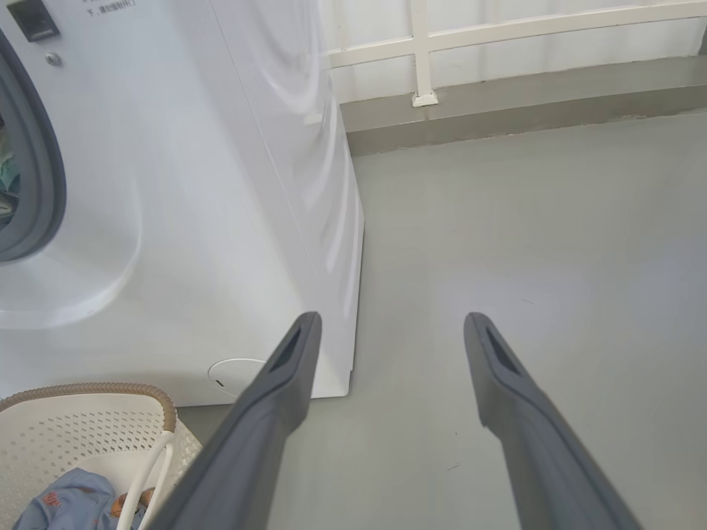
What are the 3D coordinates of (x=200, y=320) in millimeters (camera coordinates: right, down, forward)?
(-152, 56, 370)

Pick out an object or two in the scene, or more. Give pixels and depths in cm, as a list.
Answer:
- grey rubber gasket (50, 168): 28.0 cm

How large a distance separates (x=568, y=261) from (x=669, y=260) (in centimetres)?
15.0

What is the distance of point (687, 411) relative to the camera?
1.207 feet

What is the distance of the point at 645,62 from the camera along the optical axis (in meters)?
0.930

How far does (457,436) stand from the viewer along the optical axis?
41.7cm

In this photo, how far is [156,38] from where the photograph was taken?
0.197 meters

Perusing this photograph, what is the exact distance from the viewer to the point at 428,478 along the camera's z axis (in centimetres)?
39.3

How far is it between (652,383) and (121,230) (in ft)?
1.936

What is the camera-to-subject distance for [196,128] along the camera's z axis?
9.08 inches

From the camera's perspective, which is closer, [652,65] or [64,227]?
[64,227]

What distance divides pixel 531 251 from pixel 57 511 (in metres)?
0.760

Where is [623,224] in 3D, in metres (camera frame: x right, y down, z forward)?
(0.481, -0.071, 0.597)

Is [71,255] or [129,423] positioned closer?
[71,255]

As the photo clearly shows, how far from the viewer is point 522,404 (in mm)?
70

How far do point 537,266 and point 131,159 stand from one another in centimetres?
56.4

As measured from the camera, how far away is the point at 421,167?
0.886 metres

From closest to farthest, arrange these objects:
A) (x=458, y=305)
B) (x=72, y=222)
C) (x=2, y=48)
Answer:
(x=2, y=48), (x=72, y=222), (x=458, y=305)
